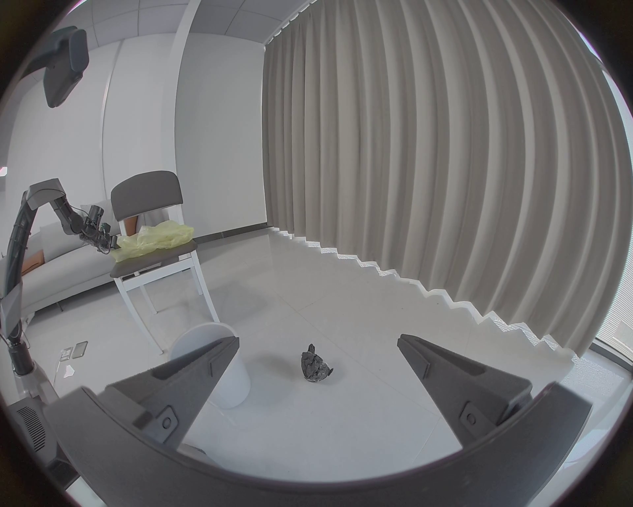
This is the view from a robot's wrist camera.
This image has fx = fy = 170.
distance camera to pixel <300, 131> ... 152.3 cm
depth reading for pixel <386, 212> ... 108.0 cm
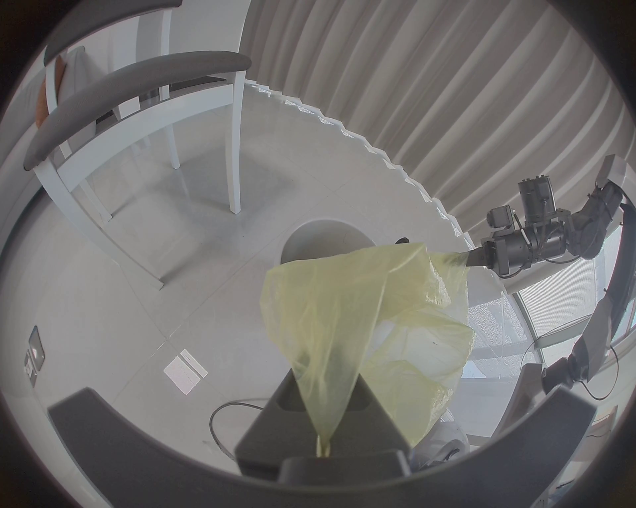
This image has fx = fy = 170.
distance camera to pixel <265, 348> ... 39.9 cm
depth reading for pixel <238, 291> ... 43.9 cm
